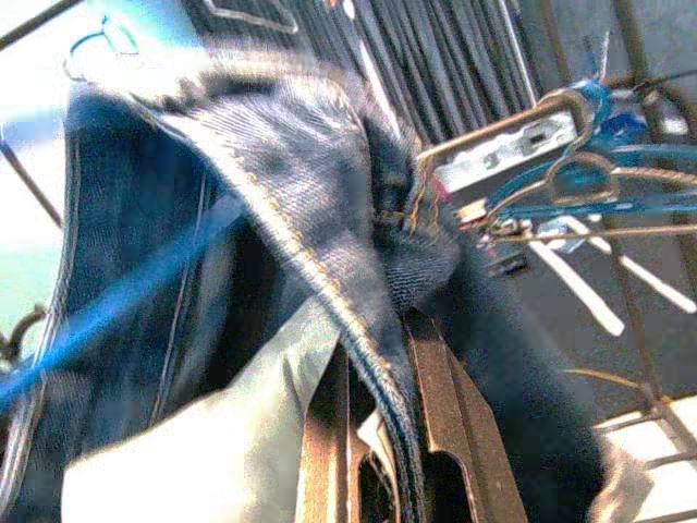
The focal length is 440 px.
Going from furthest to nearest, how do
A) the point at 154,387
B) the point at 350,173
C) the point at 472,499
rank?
the point at 154,387 > the point at 350,173 > the point at 472,499

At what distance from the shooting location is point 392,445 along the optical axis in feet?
0.213

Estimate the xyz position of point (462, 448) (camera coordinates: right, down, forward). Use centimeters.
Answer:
(1.7, 2.8, 6.4)

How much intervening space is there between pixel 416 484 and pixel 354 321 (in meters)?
0.025

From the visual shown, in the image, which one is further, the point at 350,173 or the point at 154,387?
the point at 154,387

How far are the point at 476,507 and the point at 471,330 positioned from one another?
52 millimetres

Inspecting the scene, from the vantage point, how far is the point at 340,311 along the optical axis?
0.232 feet

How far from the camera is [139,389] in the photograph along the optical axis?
0.130 metres

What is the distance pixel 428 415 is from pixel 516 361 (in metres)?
0.051

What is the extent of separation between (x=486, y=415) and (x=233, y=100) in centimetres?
7.8

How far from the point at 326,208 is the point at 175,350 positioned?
0.251 feet

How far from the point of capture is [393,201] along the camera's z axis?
0.103m

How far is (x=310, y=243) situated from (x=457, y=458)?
0.040 meters

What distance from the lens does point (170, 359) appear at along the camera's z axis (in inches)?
5.16

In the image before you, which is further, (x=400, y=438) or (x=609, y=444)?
(x=609, y=444)

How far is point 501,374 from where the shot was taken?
0.108 metres

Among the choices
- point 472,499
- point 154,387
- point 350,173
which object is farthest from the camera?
point 154,387

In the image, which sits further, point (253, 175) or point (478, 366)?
point (478, 366)

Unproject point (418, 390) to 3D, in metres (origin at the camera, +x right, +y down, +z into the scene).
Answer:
(0.011, 0.021, 0.070)

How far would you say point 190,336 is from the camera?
13.2cm

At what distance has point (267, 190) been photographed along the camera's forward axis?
0.077 metres

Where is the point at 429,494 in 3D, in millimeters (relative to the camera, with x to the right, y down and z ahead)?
(12, 34, 63)

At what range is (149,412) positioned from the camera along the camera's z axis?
13.0 centimetres
